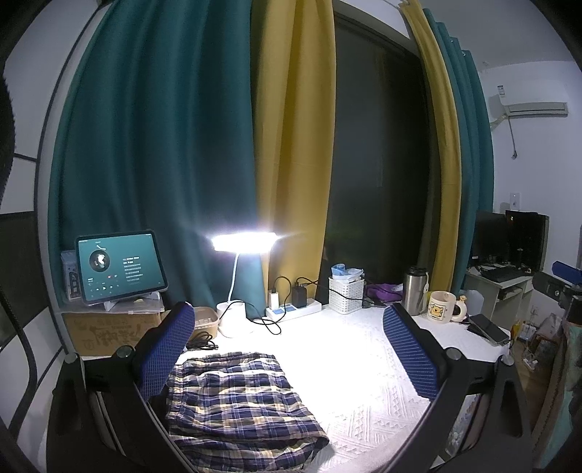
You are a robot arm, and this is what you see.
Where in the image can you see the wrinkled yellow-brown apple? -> No wrinkled yellow-brown apple in view, so I can't say.
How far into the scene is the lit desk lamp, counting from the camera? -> I'd say 50.0 centimeters.
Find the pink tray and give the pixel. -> No pink tray in view, so I can't say.
